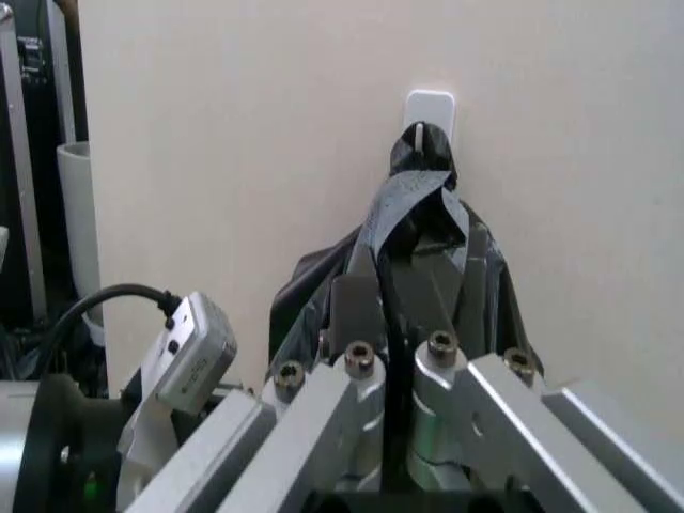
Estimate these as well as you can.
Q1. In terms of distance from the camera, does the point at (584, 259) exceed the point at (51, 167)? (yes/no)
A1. No.

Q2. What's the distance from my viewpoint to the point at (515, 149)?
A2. 0.334 m.

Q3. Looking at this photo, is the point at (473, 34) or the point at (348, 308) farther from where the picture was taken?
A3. The point at (473, 34).

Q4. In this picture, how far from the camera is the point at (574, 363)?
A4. 0.339 m.

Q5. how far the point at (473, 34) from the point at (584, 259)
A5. 0.190 m.

